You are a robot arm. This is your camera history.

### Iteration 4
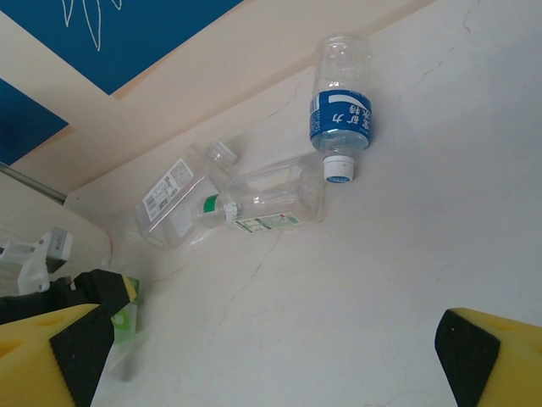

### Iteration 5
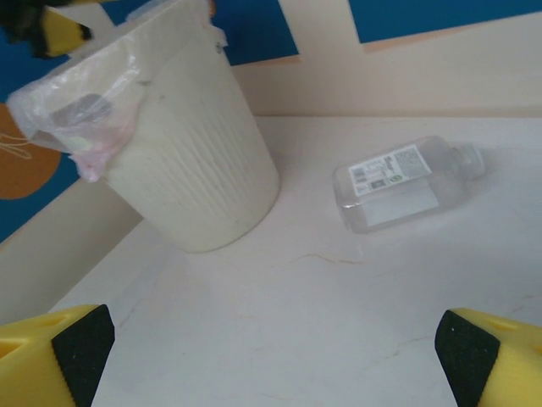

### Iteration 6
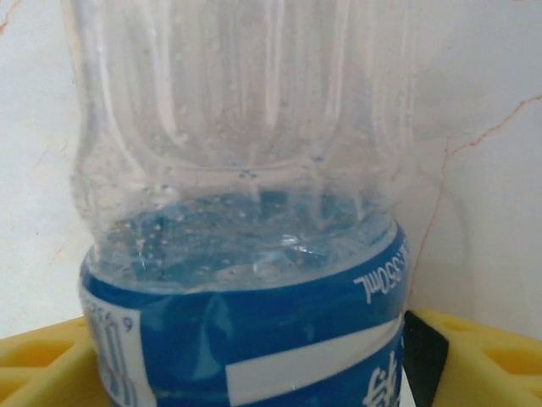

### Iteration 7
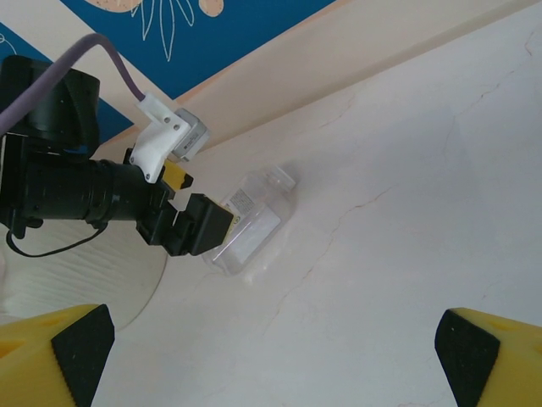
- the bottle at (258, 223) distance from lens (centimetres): 47.9
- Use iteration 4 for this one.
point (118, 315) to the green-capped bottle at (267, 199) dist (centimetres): 24.0
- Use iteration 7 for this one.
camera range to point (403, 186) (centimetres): 38.1
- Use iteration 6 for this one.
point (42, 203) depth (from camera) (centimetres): 12.4
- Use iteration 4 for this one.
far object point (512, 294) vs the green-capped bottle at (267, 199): green-capped bottle at (267, 199)
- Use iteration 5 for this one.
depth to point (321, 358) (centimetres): 32.0
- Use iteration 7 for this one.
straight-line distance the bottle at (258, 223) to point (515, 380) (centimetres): 41.8
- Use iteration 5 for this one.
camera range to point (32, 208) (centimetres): 59.7
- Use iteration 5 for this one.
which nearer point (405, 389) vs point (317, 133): point (405, 389)
